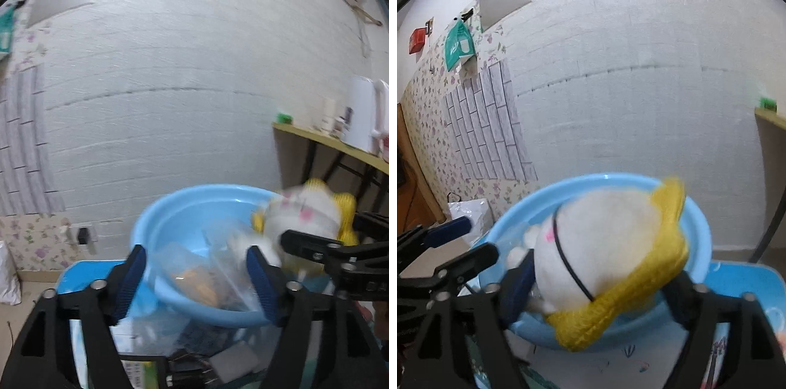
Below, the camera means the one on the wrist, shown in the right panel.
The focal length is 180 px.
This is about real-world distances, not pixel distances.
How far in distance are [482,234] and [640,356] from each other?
122.9cm

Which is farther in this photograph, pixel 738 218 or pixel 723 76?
pixel 738 218

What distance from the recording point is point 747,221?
22.86 inches

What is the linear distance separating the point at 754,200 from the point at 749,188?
0.208ft

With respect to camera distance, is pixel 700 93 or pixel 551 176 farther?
pixel 551 176

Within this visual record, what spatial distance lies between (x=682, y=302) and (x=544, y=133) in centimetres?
73.1

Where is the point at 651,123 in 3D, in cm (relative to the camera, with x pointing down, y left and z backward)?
(-23.3, -19.3, -54.6)

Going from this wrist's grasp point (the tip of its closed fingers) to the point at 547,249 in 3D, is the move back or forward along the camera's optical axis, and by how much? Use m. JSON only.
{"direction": "back", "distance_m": 0.035}

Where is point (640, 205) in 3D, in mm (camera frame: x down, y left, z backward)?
(6, -29, -105)

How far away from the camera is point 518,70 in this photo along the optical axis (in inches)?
22.24

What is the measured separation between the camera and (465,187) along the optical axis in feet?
3.647

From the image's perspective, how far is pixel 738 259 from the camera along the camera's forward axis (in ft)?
2.059

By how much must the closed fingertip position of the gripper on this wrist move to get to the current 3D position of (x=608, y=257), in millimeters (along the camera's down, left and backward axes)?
(-13, -3, 45)

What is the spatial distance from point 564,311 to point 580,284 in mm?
21

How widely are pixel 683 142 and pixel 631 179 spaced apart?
39.3 centimetres

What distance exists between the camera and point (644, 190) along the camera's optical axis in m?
0.261

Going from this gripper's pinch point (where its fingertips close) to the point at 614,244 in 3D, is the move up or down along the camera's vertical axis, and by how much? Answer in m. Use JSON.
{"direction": "up", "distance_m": 0.018}

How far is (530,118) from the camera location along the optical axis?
67.5 centimetres

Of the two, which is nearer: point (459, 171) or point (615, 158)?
point (615, 158)

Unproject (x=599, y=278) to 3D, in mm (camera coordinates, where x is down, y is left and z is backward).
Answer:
(39, -4, -79)

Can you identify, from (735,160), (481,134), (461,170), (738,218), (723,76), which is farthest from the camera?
(461,170)

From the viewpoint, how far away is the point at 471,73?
0.608m

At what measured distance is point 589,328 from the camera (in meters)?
0.069

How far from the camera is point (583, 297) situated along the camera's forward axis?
78 mm

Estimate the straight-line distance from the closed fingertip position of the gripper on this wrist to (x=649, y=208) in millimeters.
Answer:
50

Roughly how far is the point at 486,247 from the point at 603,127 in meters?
0.575

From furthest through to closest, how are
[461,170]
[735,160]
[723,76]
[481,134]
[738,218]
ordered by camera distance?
[461,170], [481,134], [738,218], [735,160], [723,76]
